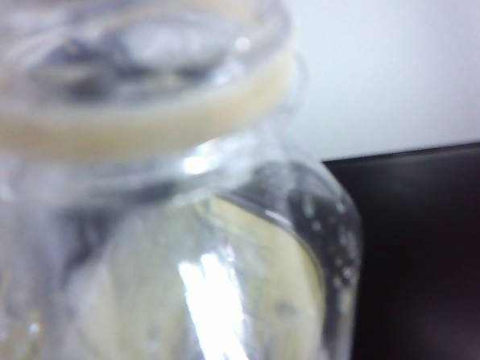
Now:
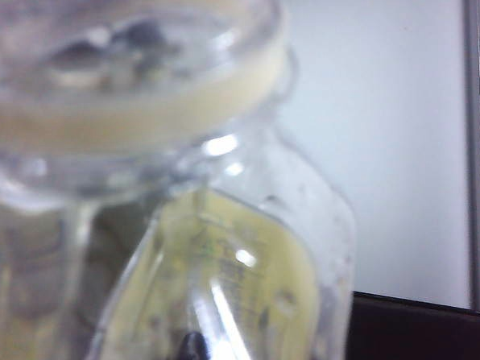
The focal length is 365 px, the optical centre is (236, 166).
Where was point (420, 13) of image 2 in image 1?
out of view
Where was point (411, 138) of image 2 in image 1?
[429, 0]
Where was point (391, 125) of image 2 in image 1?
out of view
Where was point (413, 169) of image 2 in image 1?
[439, 31]
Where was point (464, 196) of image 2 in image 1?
out of view
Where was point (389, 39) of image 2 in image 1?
out of view
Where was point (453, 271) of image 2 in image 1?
out of view
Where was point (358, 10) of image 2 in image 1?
out of view
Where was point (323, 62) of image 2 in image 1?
out of view
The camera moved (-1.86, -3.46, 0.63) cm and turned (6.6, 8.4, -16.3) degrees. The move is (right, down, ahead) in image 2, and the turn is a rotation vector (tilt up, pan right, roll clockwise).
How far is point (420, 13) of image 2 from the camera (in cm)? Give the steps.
Same point in image 1: out of view, so can't triangulate
Estimated depth ≈ 38.5 cm
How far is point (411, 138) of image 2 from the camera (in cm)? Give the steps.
Same point in image 1: (429, 0)
Lens distortion: small
With the camera's turn undone = (429, 0) rotated by (-6.6, -8.4, 16.3) degrees = (389, 104)
Shift in y = 104 - 138 = -34 px
Pixels from centre = 104 - 166 = -62 px
Depth = (focal length · move down - pixels from centre · move ahead) / shift = (365 · (-3.46) - (-62) · 0.63) / (-34) = (-1262.9 - (-39.06)) / (-34) = -1223.84 / (-34) = 36.0 cm
